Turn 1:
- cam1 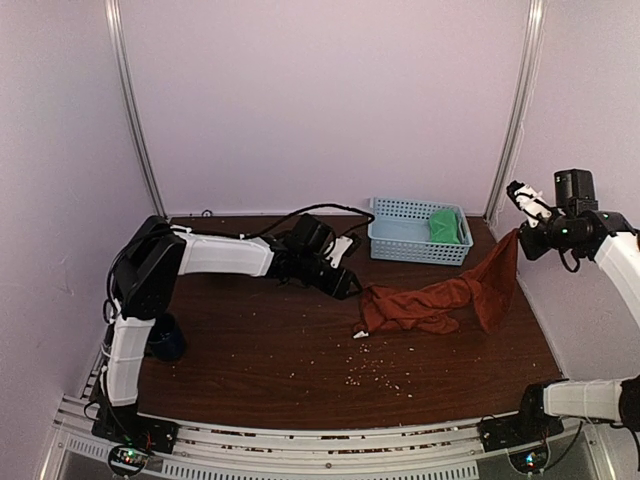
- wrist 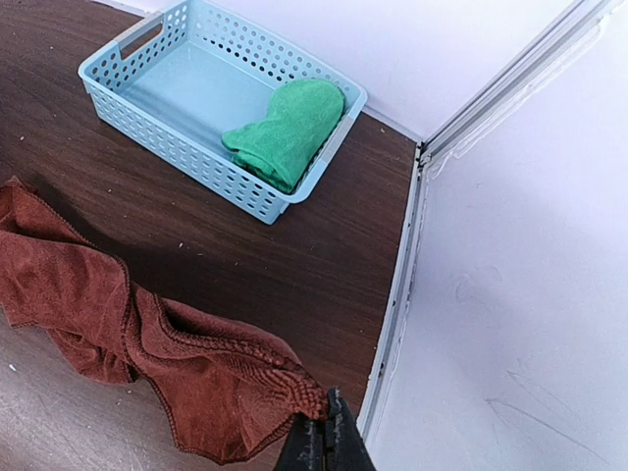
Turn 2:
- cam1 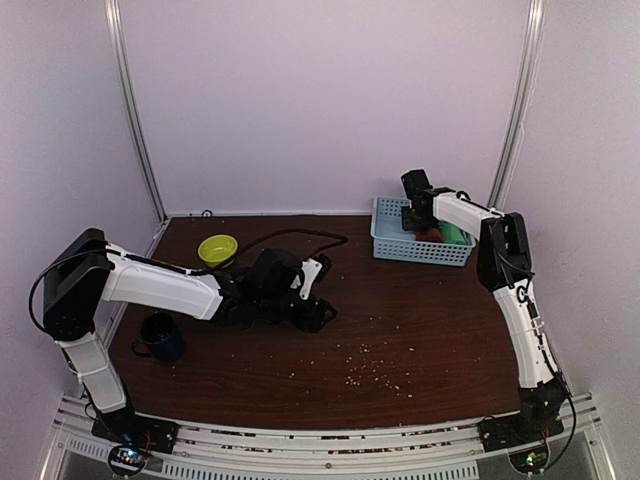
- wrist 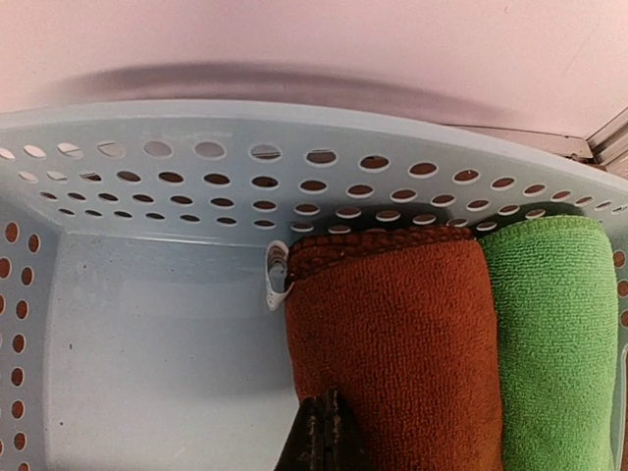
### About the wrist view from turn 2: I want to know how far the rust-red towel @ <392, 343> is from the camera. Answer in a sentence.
The image puts the rust-red towel @ <392, 343> at a depth of 83 millimeters.

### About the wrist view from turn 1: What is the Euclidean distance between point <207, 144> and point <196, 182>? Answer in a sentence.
The vector from point <207, 144> to point <196, 182> has a length of 52 millimeters.

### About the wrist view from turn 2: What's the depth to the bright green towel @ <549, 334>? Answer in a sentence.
The camera depth at the bright green towel @ <549, 334> is 89 millimeters.

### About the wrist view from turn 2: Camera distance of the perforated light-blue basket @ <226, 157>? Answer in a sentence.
The camera depth at the perforated light-blue basket @ <226, 157> is 89 millimeters.

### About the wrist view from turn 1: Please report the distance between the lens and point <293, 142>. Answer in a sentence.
Along the camera's viewing axis, point <293, 142> is 349 millimeters out.

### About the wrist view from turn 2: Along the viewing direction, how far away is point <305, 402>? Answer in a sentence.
The range from the camera to point <305, 402> is 85 millimeters.

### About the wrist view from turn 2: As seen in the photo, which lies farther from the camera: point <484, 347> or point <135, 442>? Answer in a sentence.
In terms of distance to the camera, between point <484, 347> and point <135, 442> the larger belongs to point <135, 442>.

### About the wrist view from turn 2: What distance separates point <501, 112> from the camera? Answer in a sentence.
The distance from the camera to point <501, 112> is 204 millimeters.

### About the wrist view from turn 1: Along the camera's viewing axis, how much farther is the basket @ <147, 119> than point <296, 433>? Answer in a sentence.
The front-to-back separation from point <296, 433> back to the basket @ <147, 119> is 215 millimeters.

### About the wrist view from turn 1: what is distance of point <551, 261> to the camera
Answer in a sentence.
From the lens, point <551, 261> is about 253 millimeters away.

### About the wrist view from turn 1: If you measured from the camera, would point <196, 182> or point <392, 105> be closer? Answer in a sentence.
Between point <196, 182> and point <392, 105>, the one that comes first in depth is point <196, 182>.

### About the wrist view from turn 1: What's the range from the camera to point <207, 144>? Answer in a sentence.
Measured from the camera, point <207, 144> is 380 millimeters away.

